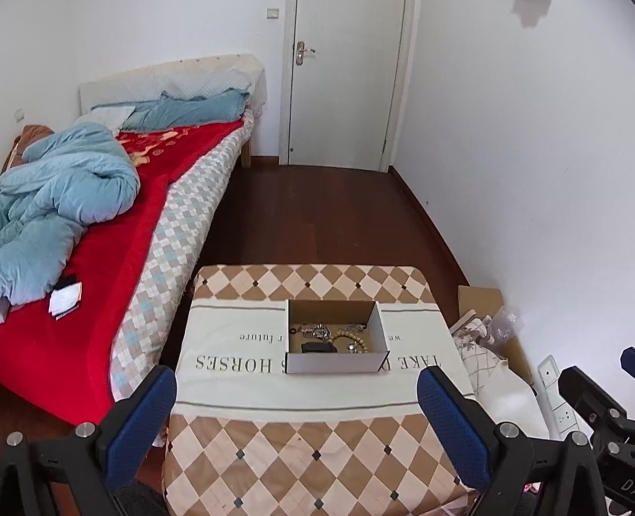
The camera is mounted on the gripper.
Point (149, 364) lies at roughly 48.4cm from the camera.
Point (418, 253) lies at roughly 159.8cm from the camera.
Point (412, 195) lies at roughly 202.2cm from the camera.
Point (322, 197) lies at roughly 196.9cm from the camera.
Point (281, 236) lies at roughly 157.3cm from the camera.
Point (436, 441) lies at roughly 41.1cm from the camera.
